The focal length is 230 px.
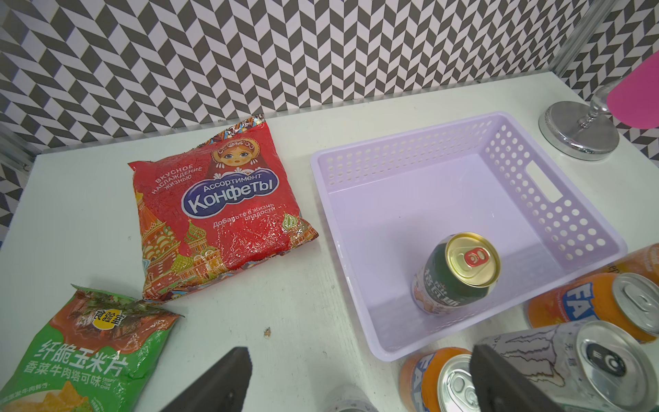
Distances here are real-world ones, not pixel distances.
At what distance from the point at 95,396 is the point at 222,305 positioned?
0.414ft

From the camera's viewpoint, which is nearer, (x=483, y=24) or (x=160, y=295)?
(x=160, y=295)

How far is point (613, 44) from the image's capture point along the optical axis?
0.557 metres

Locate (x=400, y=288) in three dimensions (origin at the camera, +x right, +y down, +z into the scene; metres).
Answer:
(0.072, 0.089, 0.324)

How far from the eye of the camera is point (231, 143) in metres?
0.372

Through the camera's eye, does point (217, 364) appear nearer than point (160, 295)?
Yes

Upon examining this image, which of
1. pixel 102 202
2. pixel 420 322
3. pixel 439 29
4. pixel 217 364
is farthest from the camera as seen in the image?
pixel 439 29

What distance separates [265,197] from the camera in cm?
32.0

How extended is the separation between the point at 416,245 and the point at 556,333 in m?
0.185

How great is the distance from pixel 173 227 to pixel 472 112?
1.986 feet

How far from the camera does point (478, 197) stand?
40.8cm

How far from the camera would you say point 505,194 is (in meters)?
0.414

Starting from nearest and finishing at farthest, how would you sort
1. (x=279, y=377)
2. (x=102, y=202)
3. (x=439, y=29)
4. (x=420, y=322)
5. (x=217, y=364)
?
1. (x=217, y=364)
2. (x=279, y=377)
3. (x=420, y=322)
4. (x=102, y=202)
5. (x=439, y=29)

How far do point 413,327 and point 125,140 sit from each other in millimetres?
594

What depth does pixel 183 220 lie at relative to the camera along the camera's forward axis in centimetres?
29.6

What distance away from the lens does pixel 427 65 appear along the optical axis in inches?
20.40

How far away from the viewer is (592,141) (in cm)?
47.0

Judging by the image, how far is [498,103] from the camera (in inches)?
21.65

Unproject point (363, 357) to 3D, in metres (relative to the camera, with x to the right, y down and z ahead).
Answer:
(0.018, 0.157, 0.283)

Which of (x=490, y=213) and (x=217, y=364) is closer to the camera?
(x=217, y=364)

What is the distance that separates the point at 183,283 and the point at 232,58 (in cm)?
34.8

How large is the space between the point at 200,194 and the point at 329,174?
18.0 centimetres

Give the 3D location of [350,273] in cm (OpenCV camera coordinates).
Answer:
(0.3, 5.5, 25.7)
